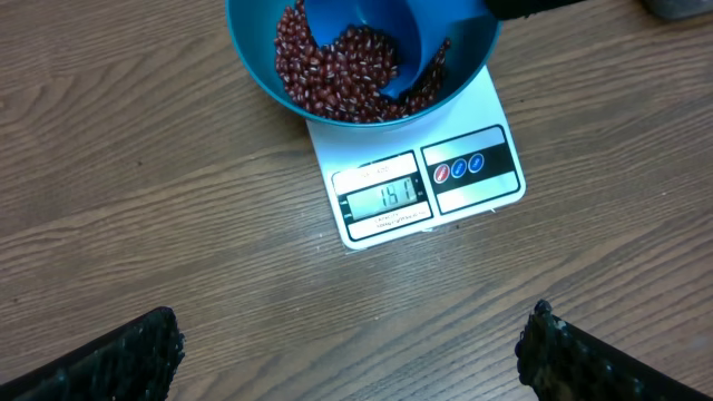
Operator: Estimate the distance from the camera to the surface at (615, 328). Use meters. Leave out the unit.
Robot: 0.284
Operator: Estimate the distance from the camera to the surface at (49, 185). Use meters. Leave out the unit.
Robot: 0.305
Operator: Estimate the distance from the camera to the surface at (642, 201). Use meters. Leave out the unit.
Robot: 0.297
Operator: Estimate the distance from the camera to the surface at (279, 21). Use meters. Leave out the unit.
Robot: 0.282
Operator: Estimate the distance from the camera to the surface at (144, 182). Use meters. Leave out the unit.
Robot: 0.305
Operator: Estimate the distance from the camera to the surface at (472, 379). Use meters. Leave out the unit.
Robot: 0.281
